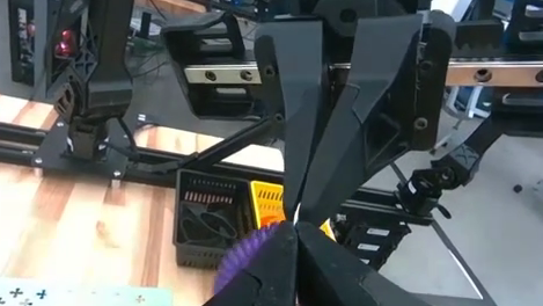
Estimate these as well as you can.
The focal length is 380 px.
The camera sees the spot at (322,117) at a depth of 0.146 m.
The camera sees the spot at (463,34) at a depth of 0.153 m.
The camera sees the spot at (299,157) at a depth of 0.129 m.
The camera sees the spot at (233,210) at a depth of 0.584 m.
